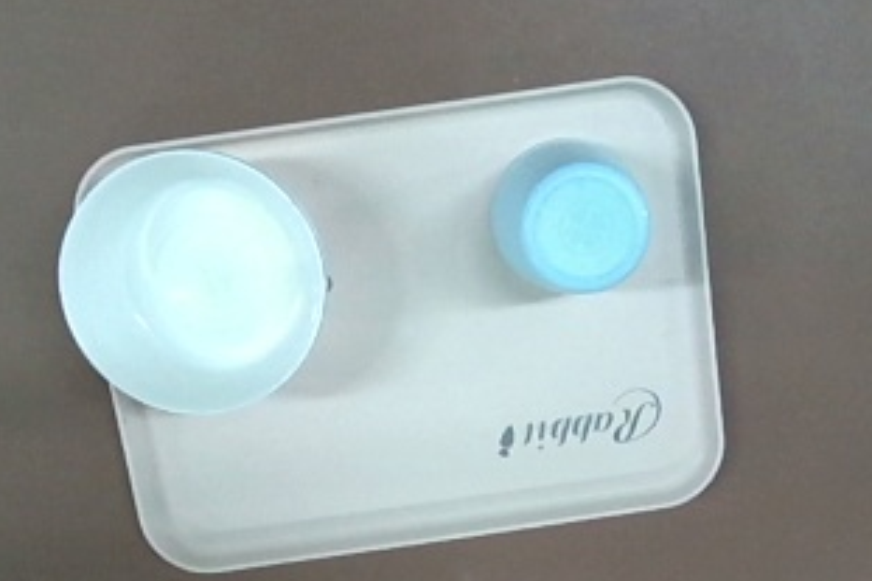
In order to be centred horizontally, the white bowl at (192, 279) would have to be shifted to the right.
In the photo, the light blue cup at (573, 223) appears, relative to the beige tray at (413, 509), more to the right.
Along the image's vertical axis, the beige tray at (413, 509) is displaced from the light blue cup at (573, 223) in this direction: down.
For the white bowl at (192, 279) versus the beige tray at (413, 509) in the camera frame, the vertical direction is up.
